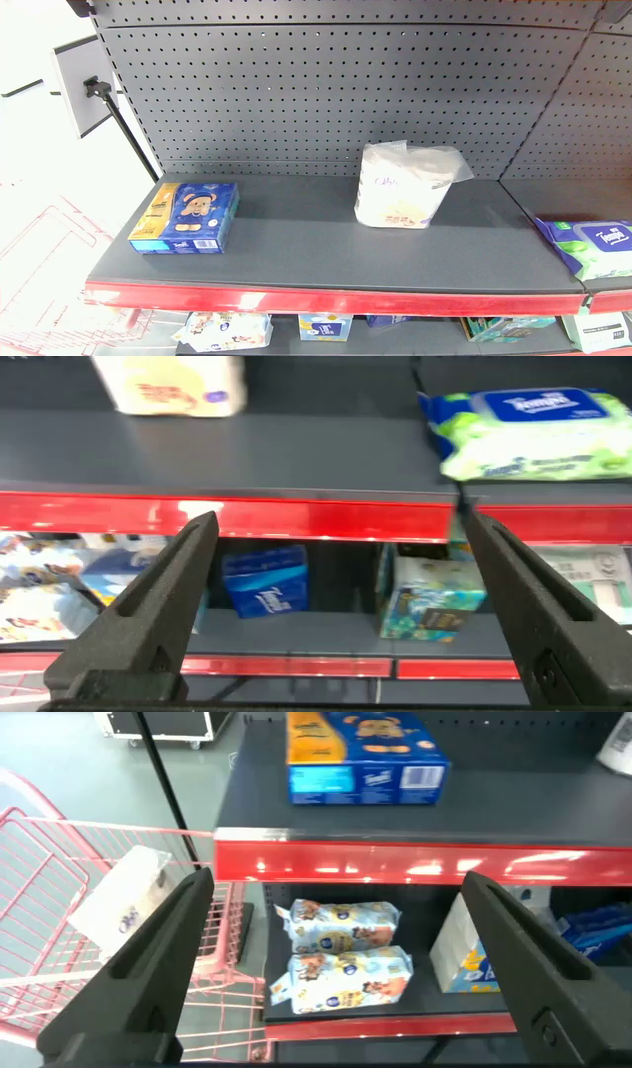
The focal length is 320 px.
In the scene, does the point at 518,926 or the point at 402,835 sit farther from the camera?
the point at 402,835

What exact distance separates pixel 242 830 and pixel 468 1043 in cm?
97.5

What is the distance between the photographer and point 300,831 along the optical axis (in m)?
0.309

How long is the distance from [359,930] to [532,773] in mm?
377

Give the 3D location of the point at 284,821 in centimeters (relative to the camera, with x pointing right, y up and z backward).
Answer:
(-2.9, 7.3, -32.3)

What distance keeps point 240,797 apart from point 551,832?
1.056ft

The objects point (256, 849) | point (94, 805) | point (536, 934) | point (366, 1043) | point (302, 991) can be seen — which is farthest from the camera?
point (94, 805)

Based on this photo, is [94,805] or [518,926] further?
[94,805]

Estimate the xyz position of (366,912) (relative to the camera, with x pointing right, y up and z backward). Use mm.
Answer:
(105, -34, -655)

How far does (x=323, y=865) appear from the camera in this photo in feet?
0.984

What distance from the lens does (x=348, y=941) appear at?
26.43 inches

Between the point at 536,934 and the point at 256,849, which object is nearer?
the point at 536,934

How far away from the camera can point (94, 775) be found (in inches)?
85.71

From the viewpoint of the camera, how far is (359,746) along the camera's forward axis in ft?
1.072

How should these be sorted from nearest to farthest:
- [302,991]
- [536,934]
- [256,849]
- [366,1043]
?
[536,934] < [256,849] < [302,991] < [366,1043]

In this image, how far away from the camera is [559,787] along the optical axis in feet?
1.281

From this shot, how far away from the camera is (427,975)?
2.233 feet

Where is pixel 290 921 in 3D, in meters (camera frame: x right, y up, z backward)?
(-0.047, -0.051, -0.651)

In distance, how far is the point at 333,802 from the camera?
0.337 meters

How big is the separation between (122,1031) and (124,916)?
50.4 centimetres

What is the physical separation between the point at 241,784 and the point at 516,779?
13.20 inches

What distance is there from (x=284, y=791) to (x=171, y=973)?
12.00 inches

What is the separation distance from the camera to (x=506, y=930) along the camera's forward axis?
0.098 meters
